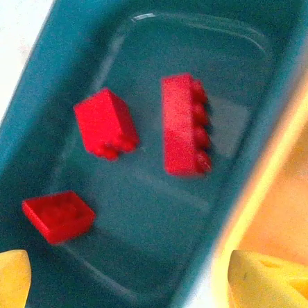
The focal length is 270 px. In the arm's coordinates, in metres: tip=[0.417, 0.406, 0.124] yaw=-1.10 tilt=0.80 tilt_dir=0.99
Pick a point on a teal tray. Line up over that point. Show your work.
Teal tray: at (3, 186)
Where the gripper would land: (196, 243)
Offset right in the picture ≈ -0.137 m
Offset up in the picture ≈ 0.042 m
Picture right, in the arm's axes = (cos(yaw), sin(yaw)) = (cos(-1.10), sin(-1.10)) = (0.454, -0.891)
Picture up, in the arm's axes = (-sin(yaw), cos(yaw)) = (0.891, 0.454)
Move = offset right · picture right + offset up · picture up = -0.137 · (0.454, -0.891) + 0.042 · (0.891, 0.454) = (-0.025, 0.141) m
Goal = tip + move = (0.417, 0.406) + (-0.025, 0.141) = (0.392, 0.547) m
Distance to move = √((-0.025)² + 0.141²) = 0.143 m
Lined up before the move (within 0.02 m)? 0.143 ≥ 0.02, so no
